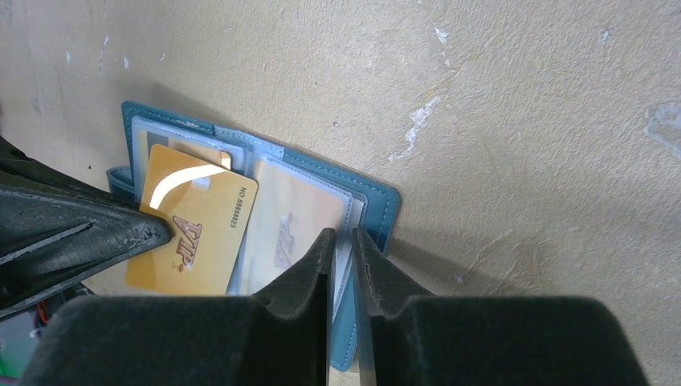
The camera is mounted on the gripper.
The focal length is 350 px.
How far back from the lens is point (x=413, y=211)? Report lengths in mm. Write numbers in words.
one hundred thirty-eight millimetres

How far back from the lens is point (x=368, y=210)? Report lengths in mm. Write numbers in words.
one hundred forty-four millimetres

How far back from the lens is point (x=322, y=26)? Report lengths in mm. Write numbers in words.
one hundred thirty-five millimetres

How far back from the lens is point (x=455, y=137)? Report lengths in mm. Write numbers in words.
one hundred twenty-two millimetres

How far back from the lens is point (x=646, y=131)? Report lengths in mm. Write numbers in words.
ninety-five millimetres

